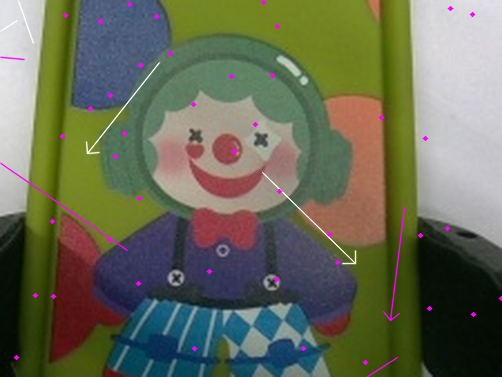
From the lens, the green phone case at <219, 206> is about 82mm away.
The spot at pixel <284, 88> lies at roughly 88mm from the camera.
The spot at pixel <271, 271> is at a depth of 82mm.
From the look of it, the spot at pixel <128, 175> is 81mm from the camera.
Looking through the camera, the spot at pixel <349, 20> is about 92mm away.
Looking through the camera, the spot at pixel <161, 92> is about 85mm away.
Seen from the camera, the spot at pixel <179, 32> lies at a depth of 87mm.
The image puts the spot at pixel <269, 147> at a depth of 86mm.
